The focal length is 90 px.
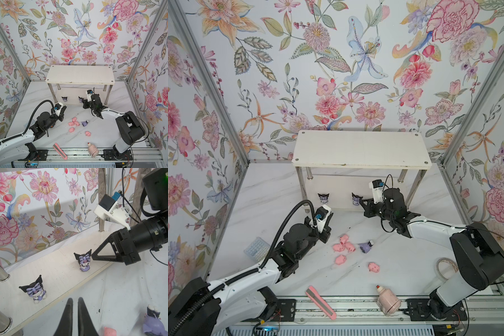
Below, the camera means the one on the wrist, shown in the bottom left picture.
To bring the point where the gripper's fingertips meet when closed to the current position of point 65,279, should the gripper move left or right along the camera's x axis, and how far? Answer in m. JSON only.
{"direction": "left", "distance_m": 0.047}

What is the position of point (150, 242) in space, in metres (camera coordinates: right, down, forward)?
(0.127, -0.018, 0.196)

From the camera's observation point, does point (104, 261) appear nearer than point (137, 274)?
Yes

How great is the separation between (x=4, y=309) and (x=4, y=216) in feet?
1.279

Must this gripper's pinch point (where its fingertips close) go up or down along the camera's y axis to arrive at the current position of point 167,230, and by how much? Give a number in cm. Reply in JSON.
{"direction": "up", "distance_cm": 8.6}

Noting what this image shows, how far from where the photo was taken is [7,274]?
0.989ft

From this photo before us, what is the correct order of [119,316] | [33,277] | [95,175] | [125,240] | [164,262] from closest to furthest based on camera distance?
[125,240], [119,316], [33,277], [164,262], [95,175]

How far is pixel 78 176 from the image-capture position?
0.571 m

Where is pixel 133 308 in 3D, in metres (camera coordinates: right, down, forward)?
(0.135, 0.144, 0.279)

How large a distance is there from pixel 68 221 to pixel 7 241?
0.375m

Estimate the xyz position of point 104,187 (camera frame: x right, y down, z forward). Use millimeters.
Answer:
(82, -252, 398)

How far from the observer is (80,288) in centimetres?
33.2

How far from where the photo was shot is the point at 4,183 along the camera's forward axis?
1.209 feet

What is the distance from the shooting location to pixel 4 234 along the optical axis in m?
0.431

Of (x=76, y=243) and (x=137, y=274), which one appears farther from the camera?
(x=76, y=243)

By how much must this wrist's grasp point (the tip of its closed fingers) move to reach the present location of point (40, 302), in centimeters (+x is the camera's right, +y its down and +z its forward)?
(-10.1, 7.1, 13.9)

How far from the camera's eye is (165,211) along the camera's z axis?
0.191 m

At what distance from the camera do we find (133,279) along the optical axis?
34.9 centimetres

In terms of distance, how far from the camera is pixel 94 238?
18.17 inches

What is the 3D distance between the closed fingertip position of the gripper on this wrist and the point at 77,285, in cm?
18.1

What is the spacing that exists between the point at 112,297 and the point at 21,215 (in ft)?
1.752

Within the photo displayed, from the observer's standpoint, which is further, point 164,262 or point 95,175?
point 95,175

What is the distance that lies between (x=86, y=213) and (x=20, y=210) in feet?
1.457

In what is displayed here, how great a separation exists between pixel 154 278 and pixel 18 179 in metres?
0.665

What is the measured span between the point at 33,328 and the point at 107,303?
215mm

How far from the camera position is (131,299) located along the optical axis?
11.72 inches

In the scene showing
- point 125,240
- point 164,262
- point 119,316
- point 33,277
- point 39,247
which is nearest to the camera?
point 125,240
